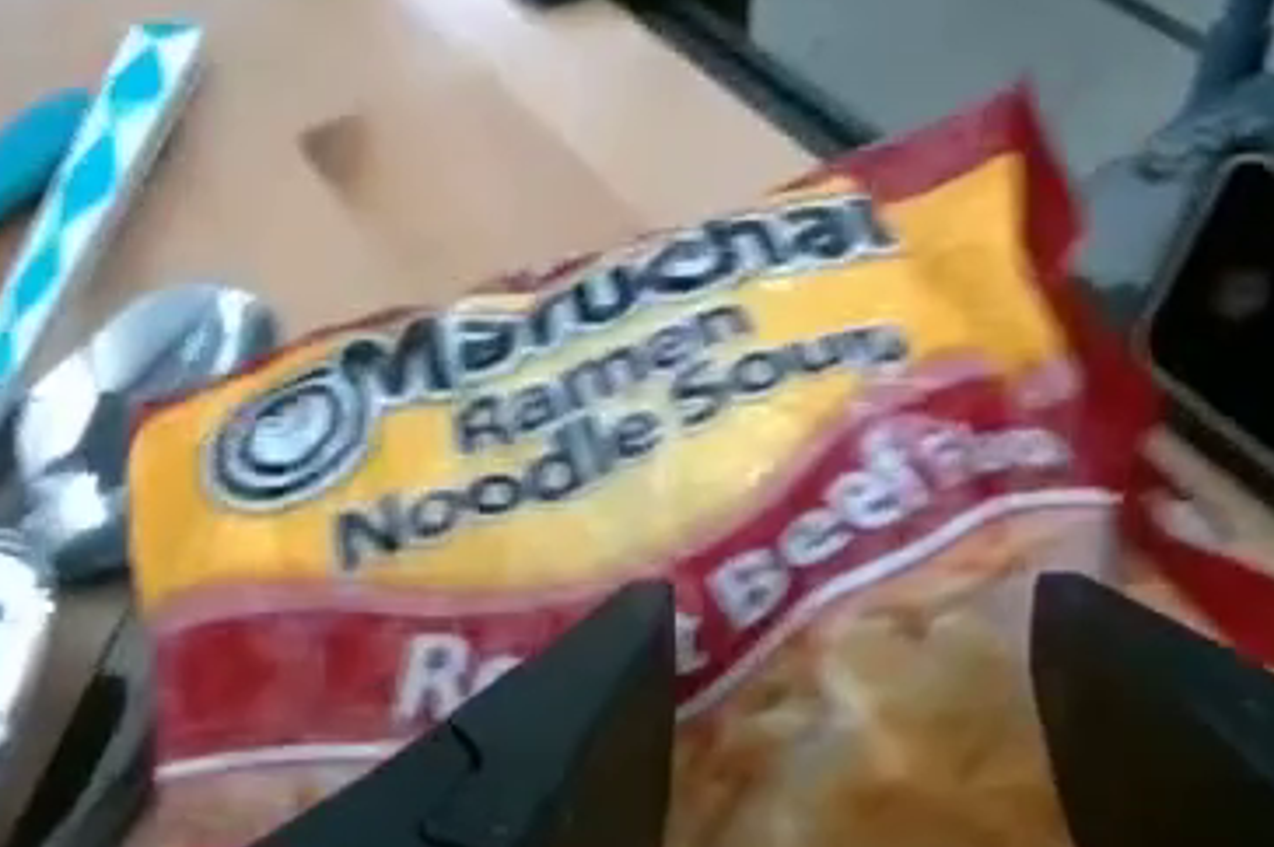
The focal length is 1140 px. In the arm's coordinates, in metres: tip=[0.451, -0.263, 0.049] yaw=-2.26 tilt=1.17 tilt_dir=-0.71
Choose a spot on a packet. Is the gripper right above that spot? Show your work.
Packet: pixel (796, 407)
Going straight down, the gripper lands at: (843, 618)
Offset right in the picture: about -0.005 m
Offset up in the picture: about 0.026 m
Picture right, in the arm's axes = (cos(yaw), sin(yaw)) = (cos(-2.26), sin(-2.26)) = (-0.636, -0.772)
Picture up, in the arm's axes = (-sin(yaw), cos(yaw)) = (0.772, -0.636)
Move = offset right * picture right + offset up * picture up = -0.005 * (-0.636, -0.772) + 0.026 * (0.772, -0.636) = (0.023, -0.013) m
New position = tip + move = (0.451, -0.263) + (0.023, -0.013) = (0.474, -0.276) m
Length of the move = sqrt(0.023^2 + (-0.013)^2) = 0.026 m
Lined up (within 0.02 m)? 0.026 >= 0.02, so no
